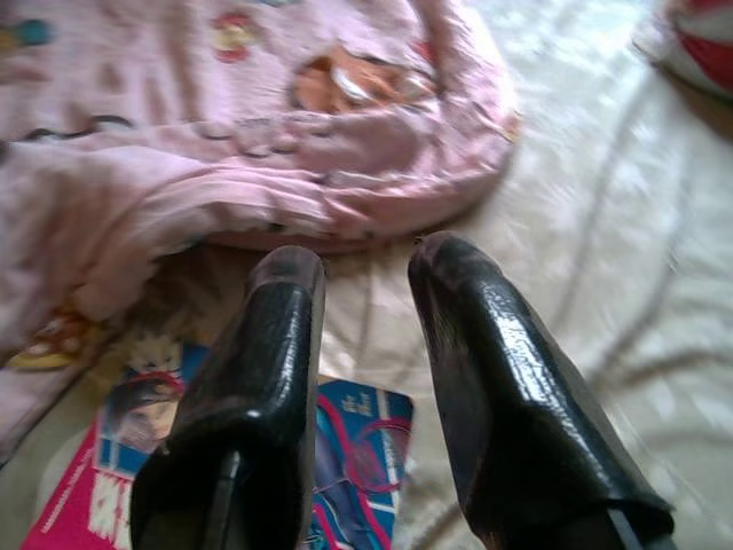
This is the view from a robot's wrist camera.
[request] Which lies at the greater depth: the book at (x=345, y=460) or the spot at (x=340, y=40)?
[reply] The spot at (x=340, y=40) is more distant.
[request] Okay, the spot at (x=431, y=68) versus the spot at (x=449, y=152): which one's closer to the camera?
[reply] the spot at (x=449, y=152)
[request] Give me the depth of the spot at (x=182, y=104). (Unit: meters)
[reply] 0.471 m from the camera.
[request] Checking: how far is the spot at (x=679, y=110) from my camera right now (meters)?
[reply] Depth: 0.592 m.
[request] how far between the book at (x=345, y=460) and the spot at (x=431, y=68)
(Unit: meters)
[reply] 0.461 m
